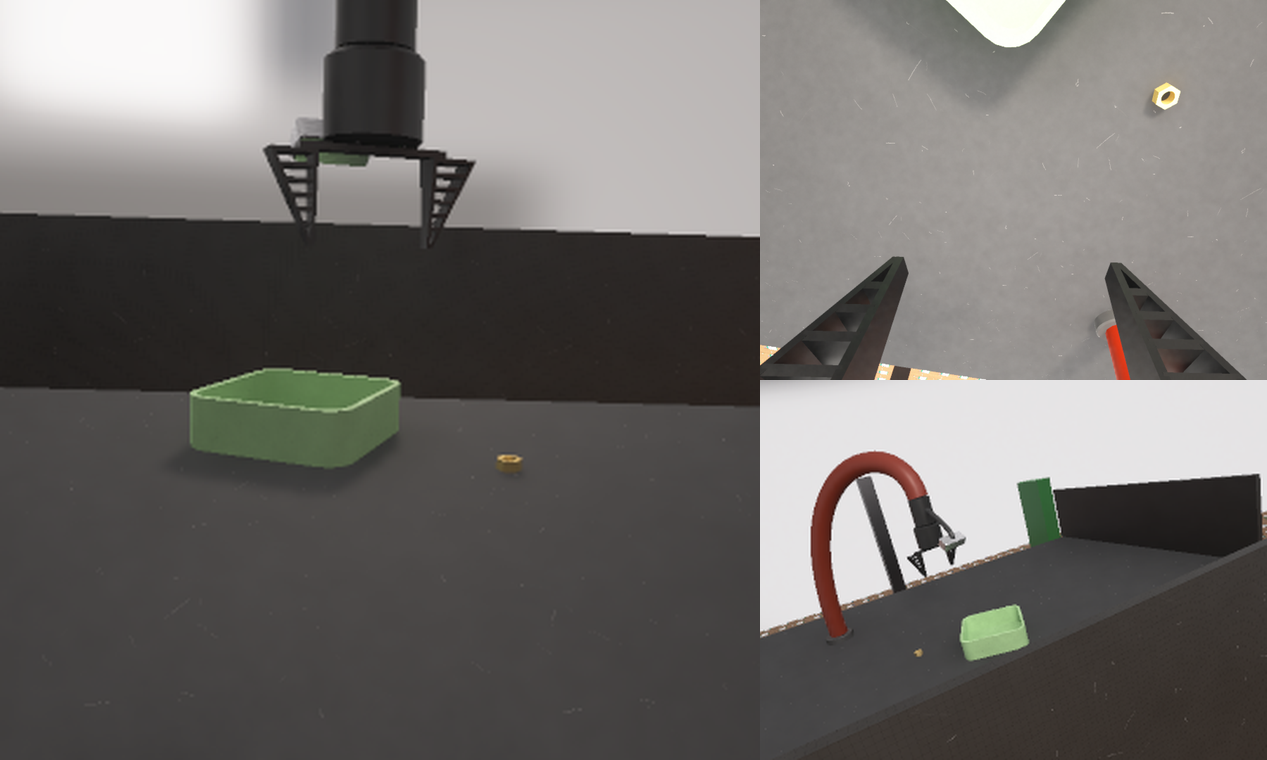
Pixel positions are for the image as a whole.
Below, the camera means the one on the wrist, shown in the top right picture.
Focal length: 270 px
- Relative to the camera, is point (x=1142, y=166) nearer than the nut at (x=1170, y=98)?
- No.
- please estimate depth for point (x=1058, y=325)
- About 53.0 centimeters from the camera.
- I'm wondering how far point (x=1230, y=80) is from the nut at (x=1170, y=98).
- Straight line: 5.5 centimeters.
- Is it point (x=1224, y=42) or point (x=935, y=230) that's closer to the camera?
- The closer one is point (x=1224, y=42).
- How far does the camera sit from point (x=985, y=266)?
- Estimated at 42.5 centimeters.
